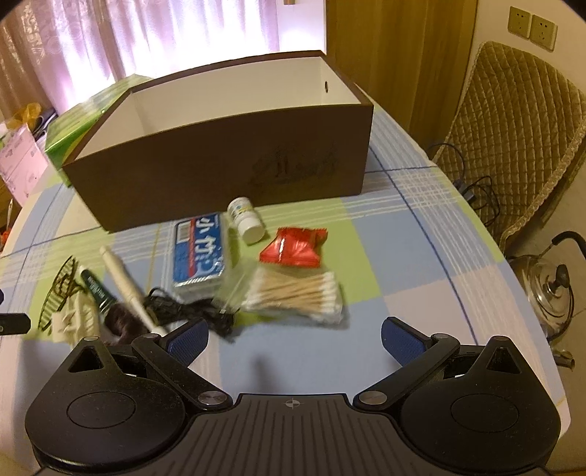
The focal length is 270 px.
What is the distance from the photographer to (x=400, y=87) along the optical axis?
0.68 meters

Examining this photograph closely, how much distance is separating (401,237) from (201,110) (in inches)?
15.53

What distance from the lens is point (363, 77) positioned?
63.9 cm

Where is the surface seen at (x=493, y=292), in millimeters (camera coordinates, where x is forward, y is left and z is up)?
(222, -205, -40)

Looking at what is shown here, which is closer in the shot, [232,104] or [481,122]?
[232,104]

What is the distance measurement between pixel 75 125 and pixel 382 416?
0.59 m

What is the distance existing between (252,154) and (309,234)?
0.10 m

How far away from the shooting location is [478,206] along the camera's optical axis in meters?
0.68

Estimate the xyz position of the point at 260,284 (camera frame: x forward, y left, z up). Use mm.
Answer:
(219, 26, -25)

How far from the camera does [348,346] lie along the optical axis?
0.21 meters

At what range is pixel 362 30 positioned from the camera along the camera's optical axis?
52.1 centimetres

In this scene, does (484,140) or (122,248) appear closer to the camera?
(122,248)

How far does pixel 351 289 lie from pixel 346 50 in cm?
66.4

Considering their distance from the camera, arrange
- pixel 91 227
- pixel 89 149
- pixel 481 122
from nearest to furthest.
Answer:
pixel 89 149 < pixel 91 227 < pixel 481 122

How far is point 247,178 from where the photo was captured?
0.28m

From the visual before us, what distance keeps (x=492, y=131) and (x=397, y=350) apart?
785 mm

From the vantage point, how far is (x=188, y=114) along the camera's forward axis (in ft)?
1.38

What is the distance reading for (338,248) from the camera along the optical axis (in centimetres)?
26.9

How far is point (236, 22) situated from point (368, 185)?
4.409ft

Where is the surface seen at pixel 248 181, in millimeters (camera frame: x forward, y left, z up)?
(279, 47, 75)

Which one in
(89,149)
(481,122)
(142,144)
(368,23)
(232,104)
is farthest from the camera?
(481,122)

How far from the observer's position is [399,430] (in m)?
0.05

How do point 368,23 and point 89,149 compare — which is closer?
point 89,149
